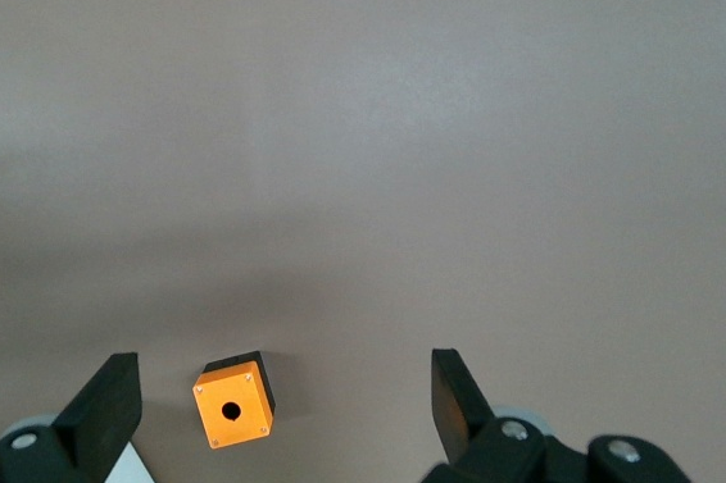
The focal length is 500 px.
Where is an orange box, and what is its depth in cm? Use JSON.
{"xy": [234, 396], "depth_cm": 57.2}
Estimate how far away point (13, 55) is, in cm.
61.1
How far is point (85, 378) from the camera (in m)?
0.639
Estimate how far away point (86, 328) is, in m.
0.635
